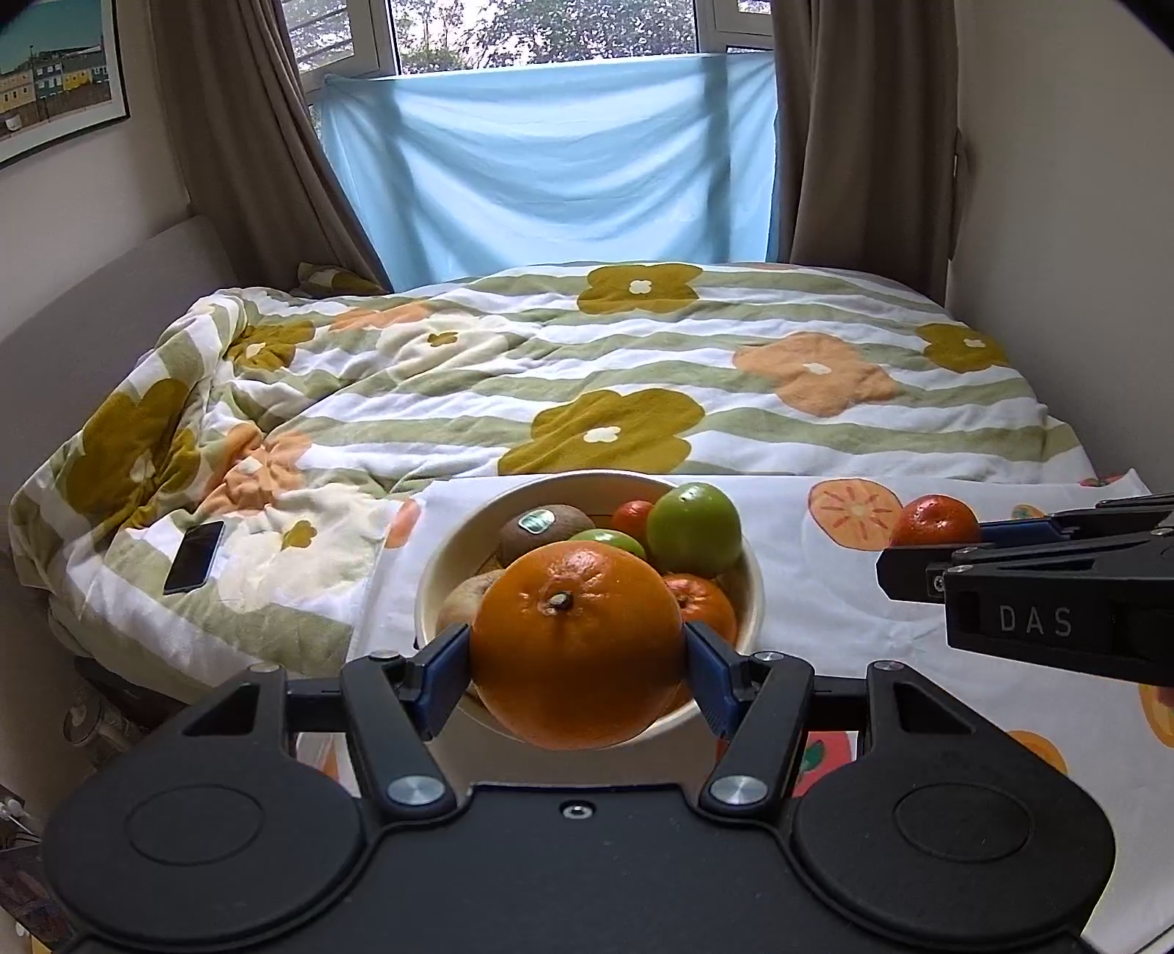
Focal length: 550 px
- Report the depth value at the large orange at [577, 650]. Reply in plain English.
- That's 5 inches.
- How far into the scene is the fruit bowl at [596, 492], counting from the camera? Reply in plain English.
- It's about 14 inches away.
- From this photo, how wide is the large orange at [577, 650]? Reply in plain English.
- My estimate is 2 inches.
